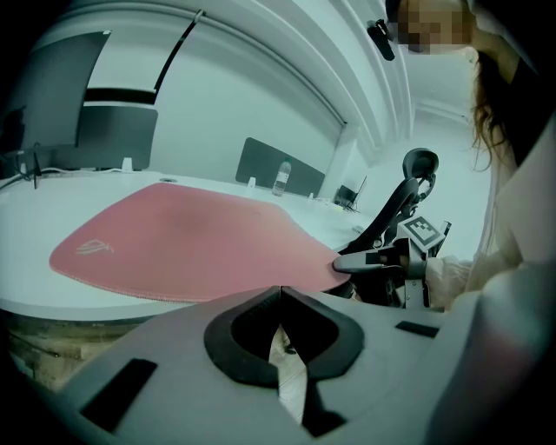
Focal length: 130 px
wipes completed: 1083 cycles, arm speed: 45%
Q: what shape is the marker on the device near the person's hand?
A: square
Q: The point at column 366, row 144 nearer to the lens than the point at column 178, row 184? (Y/N)
A: N
Q: Nearer to camera: the mat @ column 183, row 239, or the point at column 339, row 267?
A: the mat @ column 183, row 239
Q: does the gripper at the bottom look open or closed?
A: it looks open, with a gap between the black jaws.
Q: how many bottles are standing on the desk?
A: just one
Q: Quick one: the point at column 334, row 162 or the point at column 171, row 206, which is farther out from the camera?
A: the point at column 334, row 162
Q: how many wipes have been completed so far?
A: 1083 cycles
